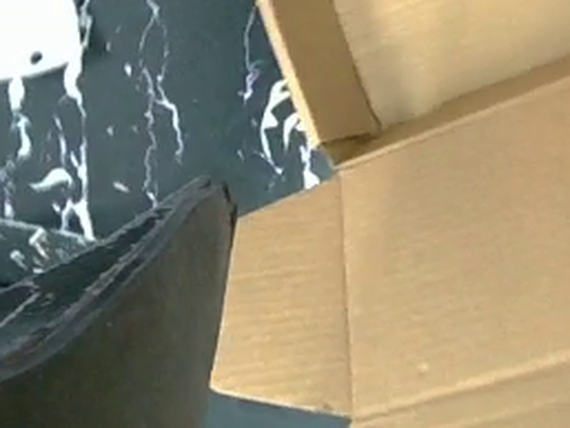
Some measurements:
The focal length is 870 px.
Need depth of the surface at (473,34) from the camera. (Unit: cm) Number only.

33

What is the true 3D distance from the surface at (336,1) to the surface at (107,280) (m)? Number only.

0.27

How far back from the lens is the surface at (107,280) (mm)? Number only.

105

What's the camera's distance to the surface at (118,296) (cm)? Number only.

10

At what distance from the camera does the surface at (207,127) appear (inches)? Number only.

16

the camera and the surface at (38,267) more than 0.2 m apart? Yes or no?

Yes.

